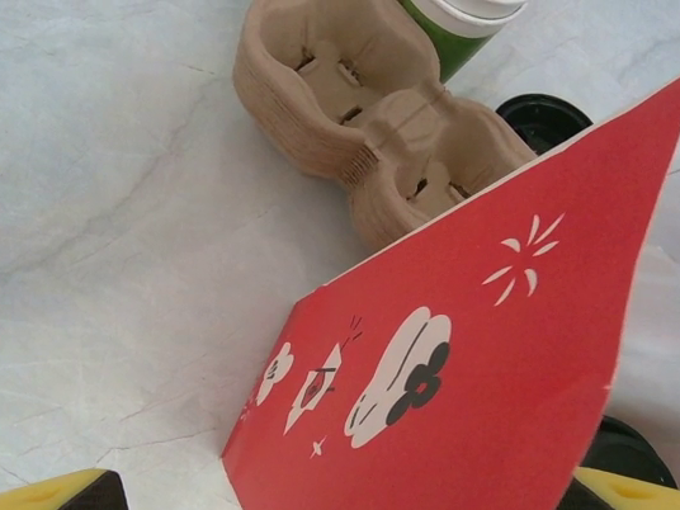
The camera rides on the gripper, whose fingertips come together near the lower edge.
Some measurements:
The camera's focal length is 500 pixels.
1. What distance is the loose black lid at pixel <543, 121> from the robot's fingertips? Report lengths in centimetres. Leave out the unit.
36.4
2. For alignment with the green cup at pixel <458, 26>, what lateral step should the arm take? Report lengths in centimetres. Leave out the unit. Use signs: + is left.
-7.6
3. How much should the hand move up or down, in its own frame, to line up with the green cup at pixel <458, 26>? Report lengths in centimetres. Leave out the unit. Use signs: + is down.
-9.3
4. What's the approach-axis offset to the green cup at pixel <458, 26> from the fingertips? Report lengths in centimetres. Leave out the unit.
26.6
